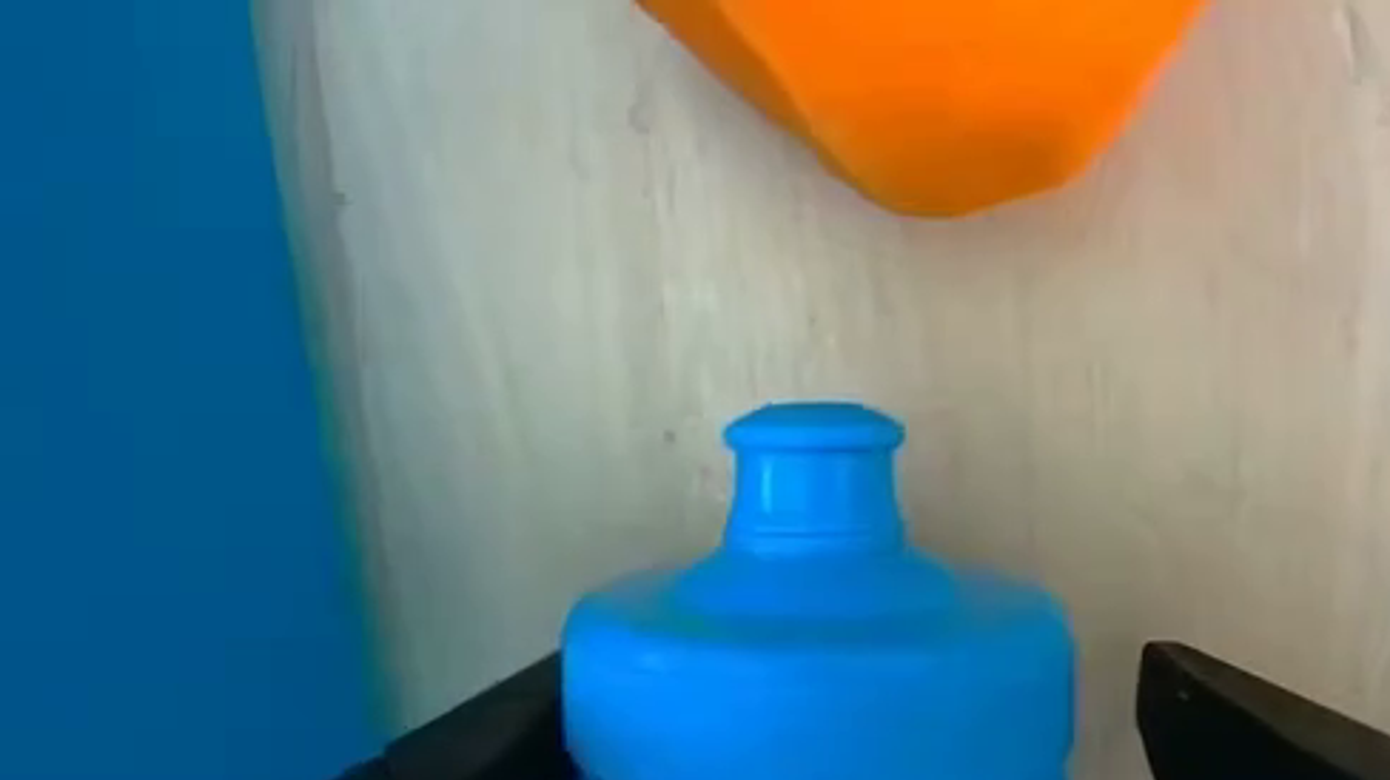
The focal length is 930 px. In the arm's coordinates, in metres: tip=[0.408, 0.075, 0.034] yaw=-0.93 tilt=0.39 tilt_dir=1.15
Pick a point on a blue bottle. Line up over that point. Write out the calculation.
Blue bottle: at (813, 770)
Where the gripper would land: (865, 682)
Offset right in the image ≈ 0.001 m
Offset up in the image ≈ -0.001 m
Image right, in the arm's axes = (cos(yaw), sin(yaw)) = (cos(-0.93), sin(-0.93)) = (0.598, -0.802)
Image up, in the arm's axes = (-sin(yaw), cos(yaw)) = (0.802, 0.598)
Move = offset right × image right + offset up × image up = 0.001 × (0.598, -0.802) + (-0.001) × (0.802, 0.598) = (0.000, -0.001) m
Target = tip + move = (0.408, 0.075) + (0.000, -0.001) = (0.408, 0.074) m
Length of the move = √(0.000² + (-0.001)²) = 0.001 m
Lined up already (within 0.02 m)? 0.001 < 0.02, so yes
